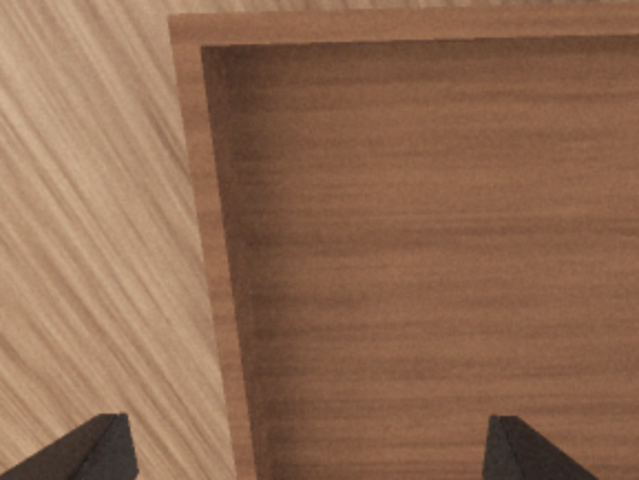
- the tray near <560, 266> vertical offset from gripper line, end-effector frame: 13 millimetres up
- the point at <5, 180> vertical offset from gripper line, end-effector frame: 45 millimetres up
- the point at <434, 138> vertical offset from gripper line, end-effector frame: 59 millimetres up
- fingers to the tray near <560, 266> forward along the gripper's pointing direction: 86 millimetres
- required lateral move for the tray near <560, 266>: right
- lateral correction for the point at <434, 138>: 37 millimetres to the right
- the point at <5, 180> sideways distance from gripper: 111 millimetres to the left
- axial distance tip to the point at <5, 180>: 86 millimetres
